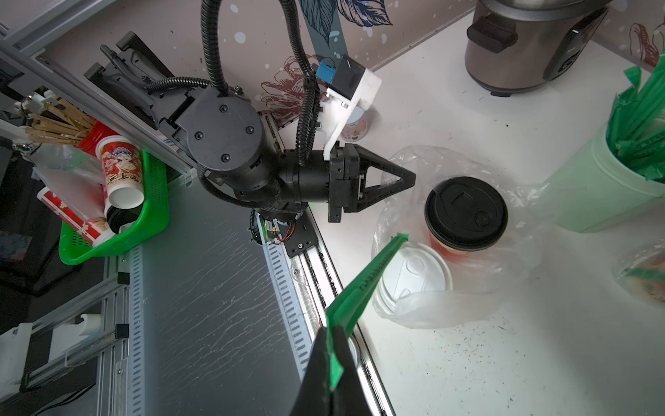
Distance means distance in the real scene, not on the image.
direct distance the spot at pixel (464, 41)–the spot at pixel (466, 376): 69.3 centimeters
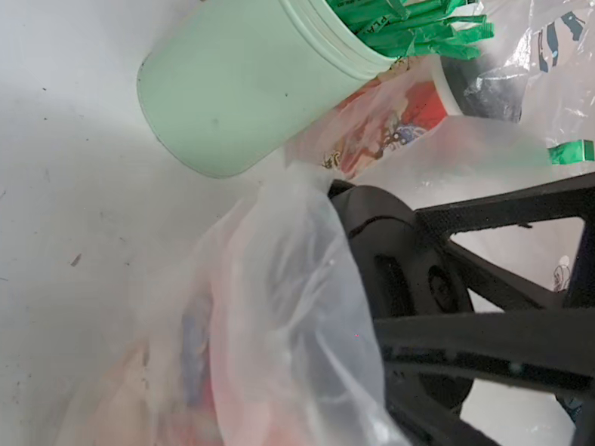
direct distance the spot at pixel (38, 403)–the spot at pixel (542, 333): 23.7 centimeters
